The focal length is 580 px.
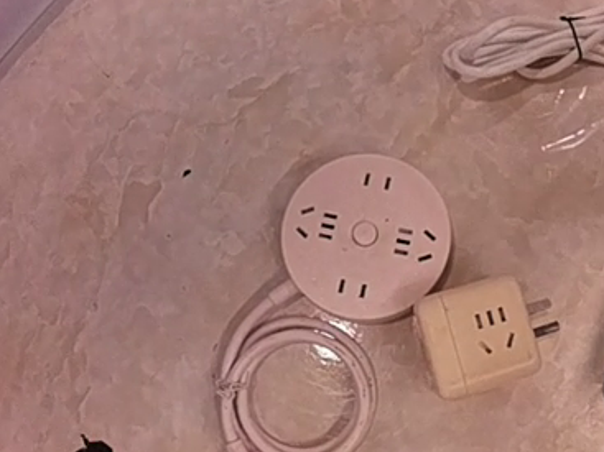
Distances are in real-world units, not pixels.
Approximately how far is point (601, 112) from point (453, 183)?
0.120 metres

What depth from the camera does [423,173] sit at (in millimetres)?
372

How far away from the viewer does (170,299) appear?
0.382 metres

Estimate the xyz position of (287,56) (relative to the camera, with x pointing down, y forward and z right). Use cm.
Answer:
(-12.3, 41.1, -1.2)

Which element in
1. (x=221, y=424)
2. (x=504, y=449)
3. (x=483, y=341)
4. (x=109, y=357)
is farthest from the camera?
(x=109, y=357)

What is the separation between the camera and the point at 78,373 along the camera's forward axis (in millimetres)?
381

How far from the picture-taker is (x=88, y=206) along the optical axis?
41.0 centimetres

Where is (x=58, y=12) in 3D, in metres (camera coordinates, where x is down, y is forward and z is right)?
(-0.187, 0.466, -0.221)

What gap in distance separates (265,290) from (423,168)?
5.09 inches

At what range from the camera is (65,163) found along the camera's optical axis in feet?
1.387

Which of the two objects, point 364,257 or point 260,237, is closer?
point 364,257

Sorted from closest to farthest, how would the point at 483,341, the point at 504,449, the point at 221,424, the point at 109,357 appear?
the point at 483,341 < the point at 504,449 < the point at 221,424 < the point at 109,357

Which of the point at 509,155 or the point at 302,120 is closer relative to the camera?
the point at 509,155

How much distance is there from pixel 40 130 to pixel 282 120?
0.663 feet

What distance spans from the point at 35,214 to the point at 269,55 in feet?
0.707

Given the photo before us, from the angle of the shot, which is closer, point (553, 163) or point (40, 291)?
point (553, 163)

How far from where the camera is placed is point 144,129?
1.368 feet

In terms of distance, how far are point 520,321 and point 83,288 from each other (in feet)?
0.955

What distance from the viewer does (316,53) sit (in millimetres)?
407

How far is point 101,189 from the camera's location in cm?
41.2

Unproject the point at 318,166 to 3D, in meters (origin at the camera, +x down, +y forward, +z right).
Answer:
(-0.039, 0.386, 0.011)

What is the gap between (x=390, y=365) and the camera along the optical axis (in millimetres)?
347

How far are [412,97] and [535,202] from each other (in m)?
0.110
